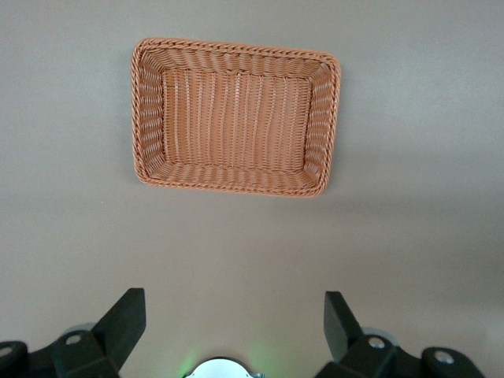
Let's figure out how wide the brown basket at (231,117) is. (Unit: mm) Approximately 244 millimeters.
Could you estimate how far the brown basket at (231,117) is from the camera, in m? It's about 0.57 meters away.
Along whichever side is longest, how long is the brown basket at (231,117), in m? My estimate is 0.34 meters.
